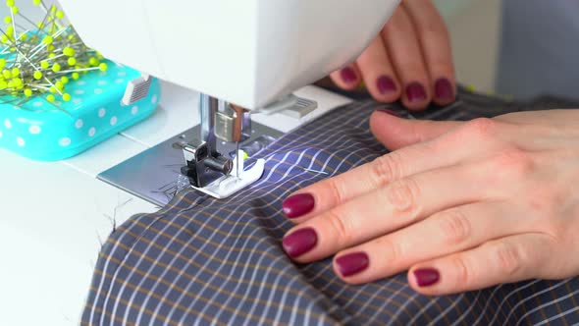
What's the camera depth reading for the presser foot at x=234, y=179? 17.7 inches.
